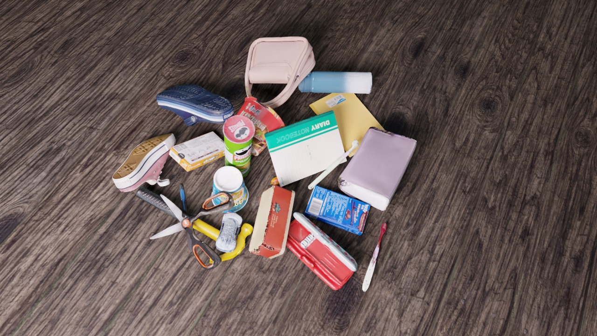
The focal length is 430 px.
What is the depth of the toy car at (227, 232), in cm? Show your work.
Edge pixels: (234, 212), (223, 252)
Real size across the line of sight: about 10.0 cm
Apparent size = sqrt((234 - 223)^2 + (252 - 212)^2) = 41 px
Depth = focal length * real size / apparent size = 430 * 10.0 / 41 = 104.9 cm
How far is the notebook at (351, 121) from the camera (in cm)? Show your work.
Edge pixels: (321, 98), (360, 143)
Real size across the line of sight: about 17.7 cm
Apparent size = sqrt((360 - 321)^2 + (143 - 98)^2) = 60 px
Depth = focal length * real size / apparent size = 430 * 17.7 / 60 = 126.8 cm
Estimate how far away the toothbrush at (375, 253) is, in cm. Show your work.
Edge pixels: (386, 223), (363, 291)
Real size across the line of sight: about 18.4 cm
Apparent size = sqrt((386 - 363)^2 + (291 - 223)^2) = 72 px
Depth = focal length * real size / apparent size = 430 * 18.4 / 72 = 109.9 cm
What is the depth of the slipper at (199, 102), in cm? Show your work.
Edge pixels: (158, 105), (232, 105)
Real size across the line of sight: about 20.4 cm
Apparent size = 232 - 158 = 74 px
Depth = focal length * real size / apparent size = 430 * 20.4 / 74 = 118.5 cm
